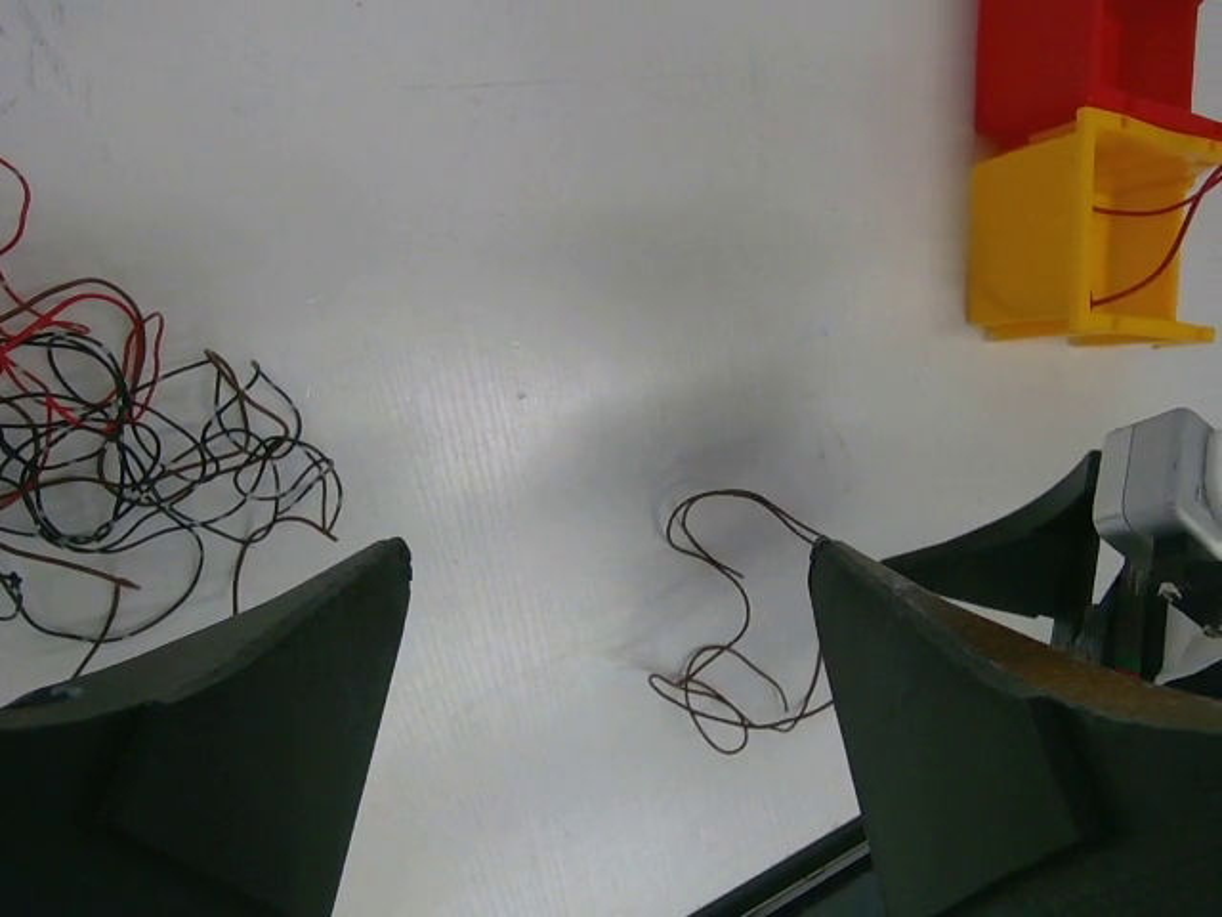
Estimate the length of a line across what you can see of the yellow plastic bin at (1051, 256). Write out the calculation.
Actual size: about 12.5 cm
Edge pixels: (1089, 342), (1099, 109)
Apparent size = sqrt((1099 - 1089)^2 + (342 - 109)^2) = 233 px
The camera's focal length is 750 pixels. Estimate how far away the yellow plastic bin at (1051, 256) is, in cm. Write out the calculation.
Depth = focal length * actual size / apparent size = 750 * 12.5 / 233 = 40.2 cm
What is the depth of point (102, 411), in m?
0.278
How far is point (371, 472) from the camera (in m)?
0.324
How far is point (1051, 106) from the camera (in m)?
0.422
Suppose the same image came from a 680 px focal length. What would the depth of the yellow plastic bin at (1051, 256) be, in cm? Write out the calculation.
Depth = focal length * actual size / apparent size = 680 * 12.5 / 233 = 36.5 cm
